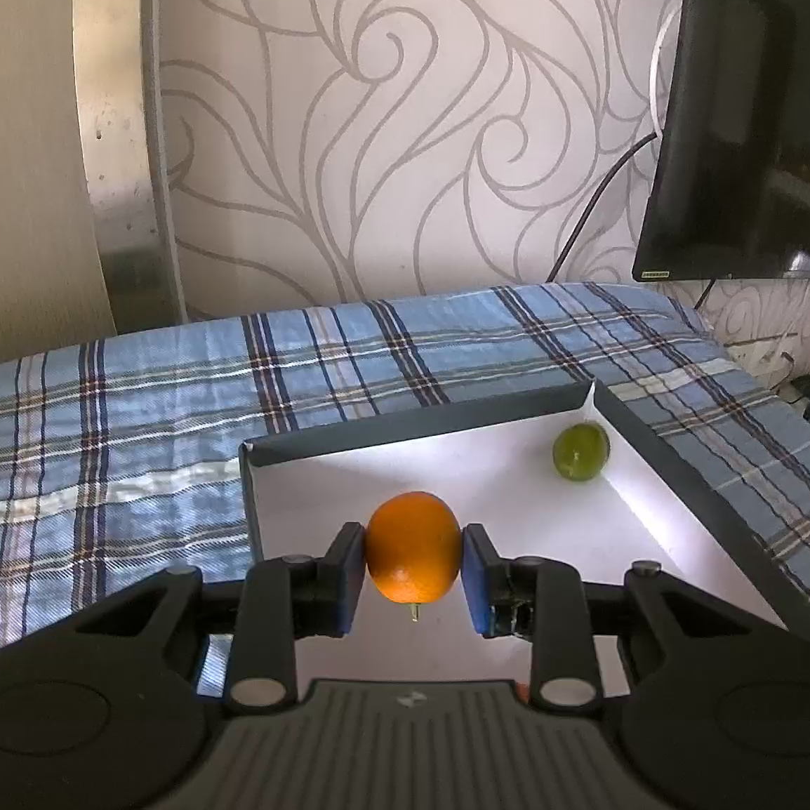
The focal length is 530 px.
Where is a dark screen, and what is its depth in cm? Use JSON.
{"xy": [788, 149], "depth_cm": 45.9}
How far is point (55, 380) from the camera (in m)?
0.261
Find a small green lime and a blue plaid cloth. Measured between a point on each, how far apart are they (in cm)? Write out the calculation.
Small green lime: at (581, 451), depth: about 23.8 cm
Blue plaid cloth: at (65, 451), depth: about 24.0 cm
Offset across the image: about 26.9 cm
Depth offset = 24.0 - 23.8 = 0.2 cm
Straight-line distance = sqrt(offset across the image^2 + depth offset^2) = sqrt(26.9^2 + 0.2^2) = 26.9 cm
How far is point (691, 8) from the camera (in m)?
0.320
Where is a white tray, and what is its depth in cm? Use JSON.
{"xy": [634, 535], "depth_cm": 22.0}
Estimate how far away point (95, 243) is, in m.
0.330
